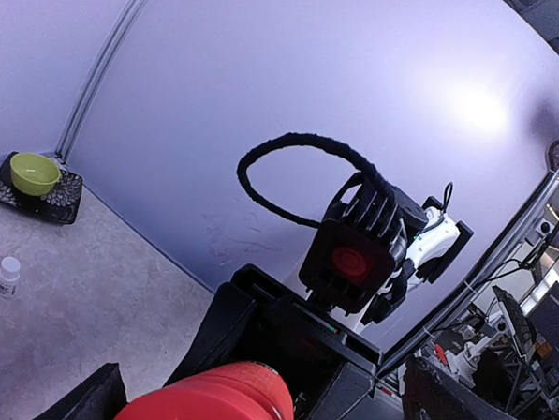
* **the small white vial along-axis offset from the jaw tips:** 239 mm
* **the small white vial sideways correction:** left: 346 mm
